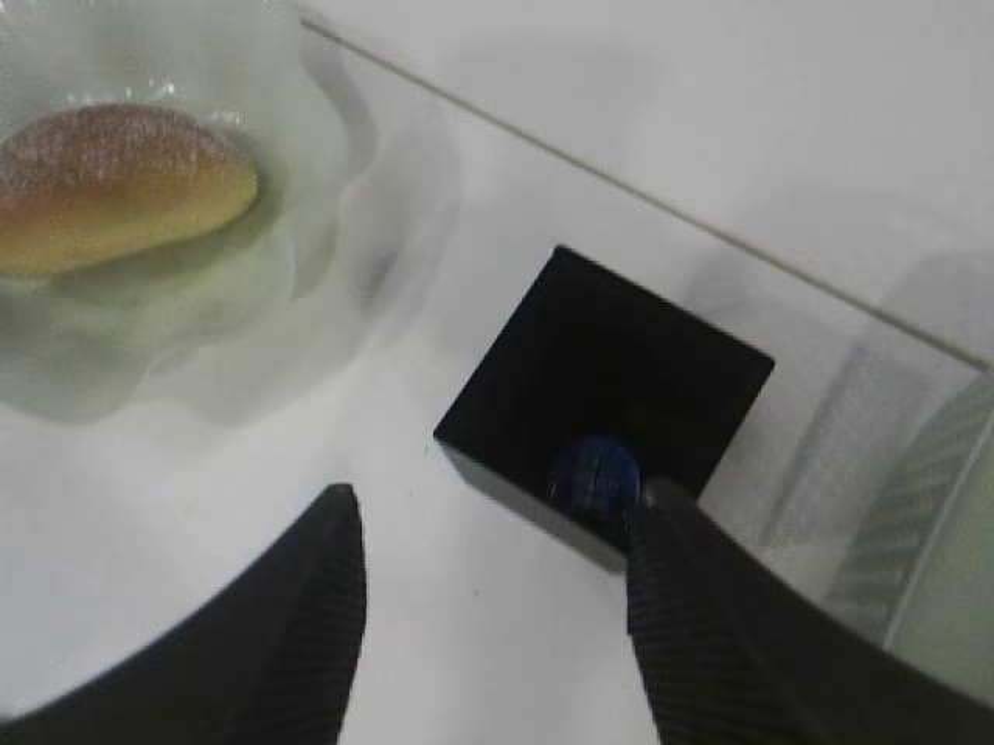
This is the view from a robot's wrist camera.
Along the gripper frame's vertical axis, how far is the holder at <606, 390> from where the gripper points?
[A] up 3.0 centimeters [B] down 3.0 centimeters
B
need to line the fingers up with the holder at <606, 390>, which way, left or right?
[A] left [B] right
B
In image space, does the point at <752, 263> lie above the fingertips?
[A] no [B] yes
B
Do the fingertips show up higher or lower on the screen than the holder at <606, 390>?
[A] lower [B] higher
A
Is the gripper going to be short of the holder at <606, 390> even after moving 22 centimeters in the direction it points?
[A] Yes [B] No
B
